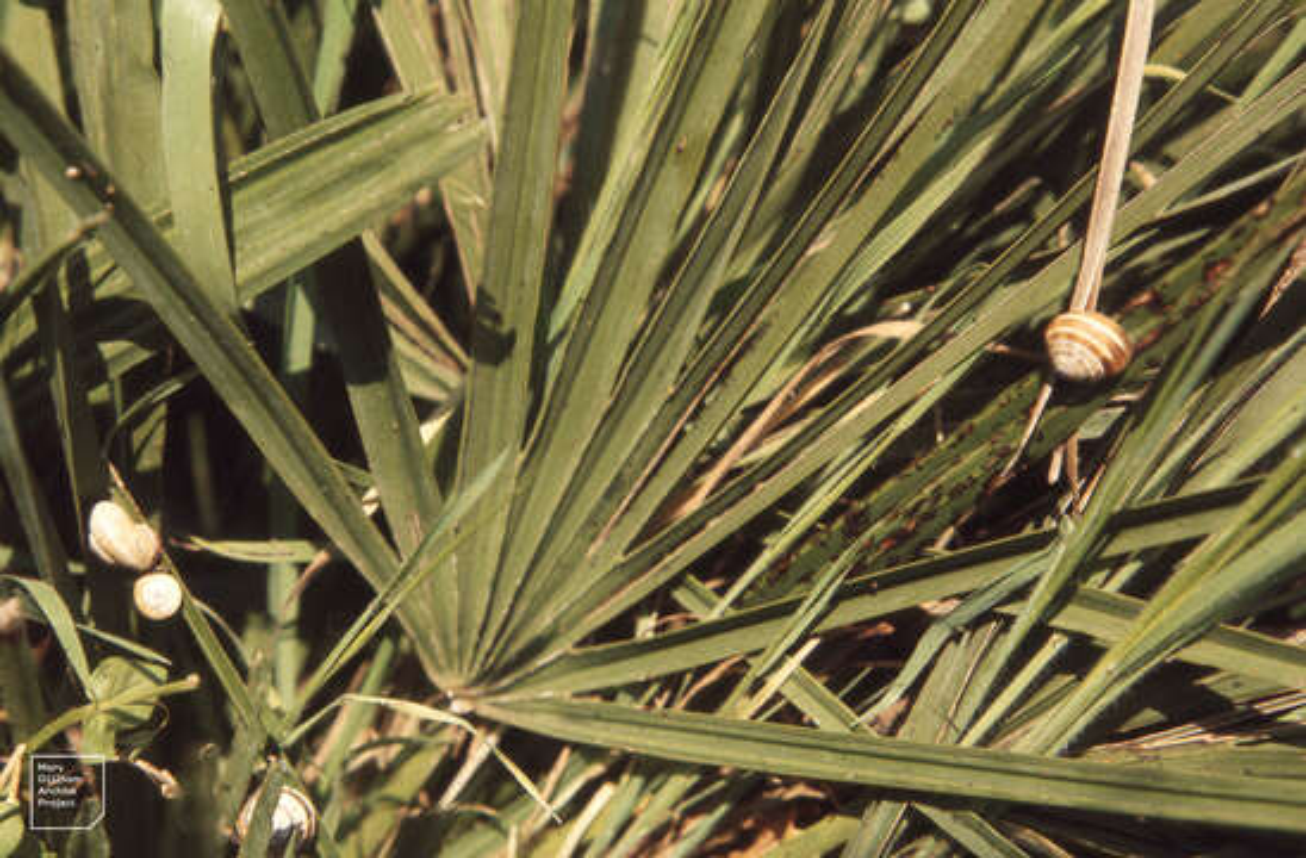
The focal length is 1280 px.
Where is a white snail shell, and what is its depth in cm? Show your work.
Position in the image: (1087, 346)
Opposite edges: (1045, 337), (1133, 353)
Size in the image = √((1133 − 1045)² + (353 − 337)²) = 89 px
Actual size ≈ 1.8 cm
Depth = focal length × actual size ÷ size in the image = 1280 × 1.8 ÷ 89 = 25.9 cm
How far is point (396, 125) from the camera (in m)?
0.25
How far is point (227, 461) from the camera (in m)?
0.33
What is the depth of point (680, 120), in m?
0.25
